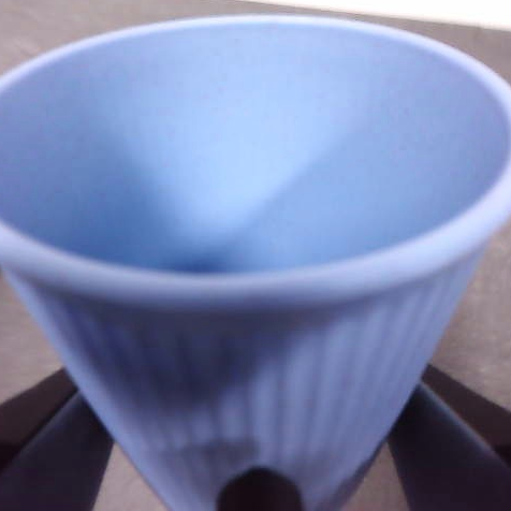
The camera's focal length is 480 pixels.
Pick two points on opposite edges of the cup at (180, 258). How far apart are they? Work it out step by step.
Actual span ≈ 8.5 cm
Edges: (94, 408), (320, 18)
Span in the image = √((320 − 94)² + (408 − 18)²) = 451 px
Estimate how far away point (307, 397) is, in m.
0.064
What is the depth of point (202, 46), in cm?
10.3
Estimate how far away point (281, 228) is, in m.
0.123
